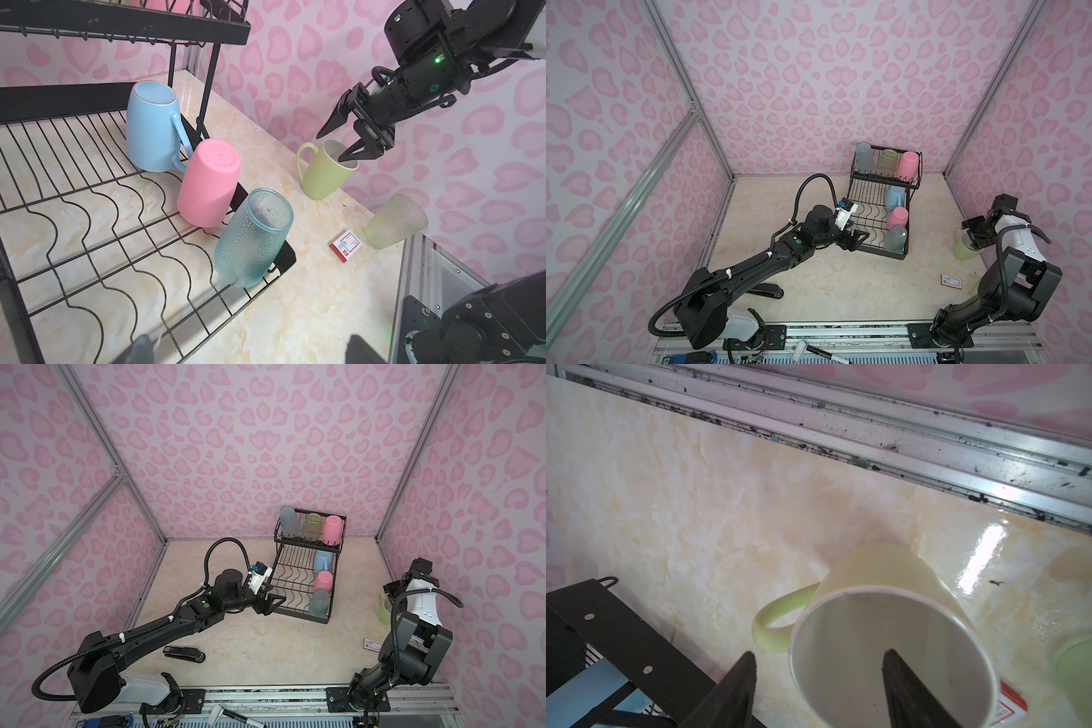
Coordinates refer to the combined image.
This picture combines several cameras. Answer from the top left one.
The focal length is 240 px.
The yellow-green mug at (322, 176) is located 0.43 meters from the end effector's fingertips.
